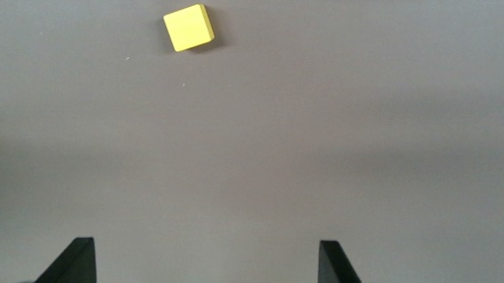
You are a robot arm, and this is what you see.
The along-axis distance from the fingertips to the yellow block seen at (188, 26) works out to 35 centimeters.
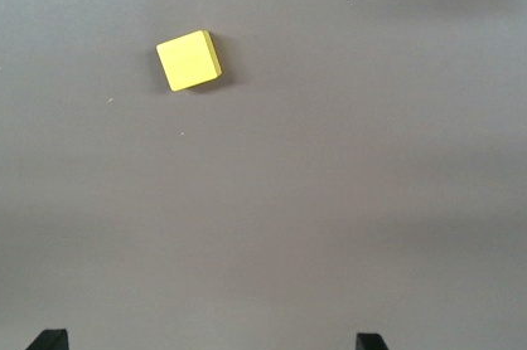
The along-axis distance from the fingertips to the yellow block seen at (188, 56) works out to 35 centimeters.
